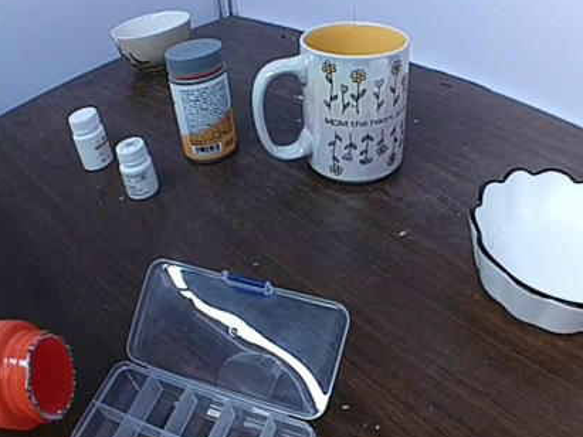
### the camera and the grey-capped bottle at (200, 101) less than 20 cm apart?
no

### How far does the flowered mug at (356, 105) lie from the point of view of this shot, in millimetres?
357 mm

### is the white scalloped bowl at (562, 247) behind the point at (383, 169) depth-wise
no

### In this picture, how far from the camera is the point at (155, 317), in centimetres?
28.1 cm

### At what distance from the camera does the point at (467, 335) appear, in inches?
11.2 in

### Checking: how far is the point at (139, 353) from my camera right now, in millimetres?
276 mm

